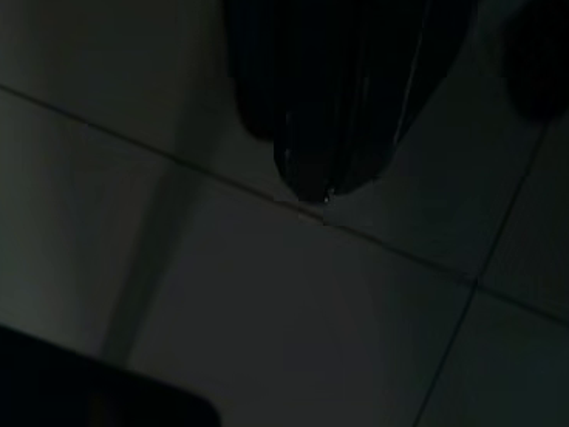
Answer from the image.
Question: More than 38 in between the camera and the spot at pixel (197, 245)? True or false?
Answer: False.

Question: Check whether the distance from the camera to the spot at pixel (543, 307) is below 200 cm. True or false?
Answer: True.

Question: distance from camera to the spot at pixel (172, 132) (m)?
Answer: 0.623 m.

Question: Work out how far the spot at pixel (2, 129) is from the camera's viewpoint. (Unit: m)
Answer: 0.607 m.

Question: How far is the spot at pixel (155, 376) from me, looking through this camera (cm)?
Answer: 64.0 cm.

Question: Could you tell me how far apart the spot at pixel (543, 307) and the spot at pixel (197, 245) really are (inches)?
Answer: 15.2 in.

